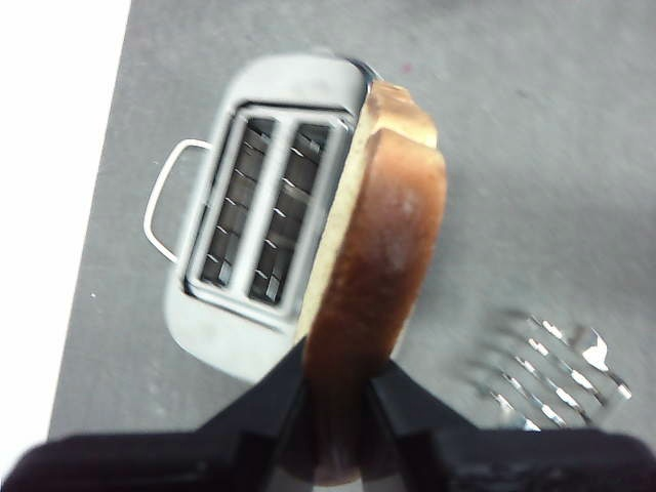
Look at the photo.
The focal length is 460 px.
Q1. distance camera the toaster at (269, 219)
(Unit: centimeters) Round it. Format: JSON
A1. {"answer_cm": 36}

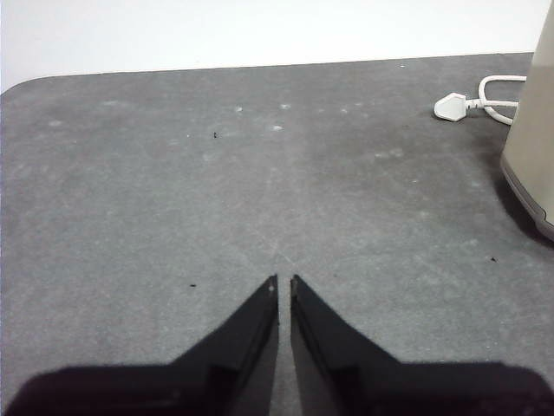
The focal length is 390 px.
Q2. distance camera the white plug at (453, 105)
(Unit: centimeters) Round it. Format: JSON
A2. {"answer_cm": 49}

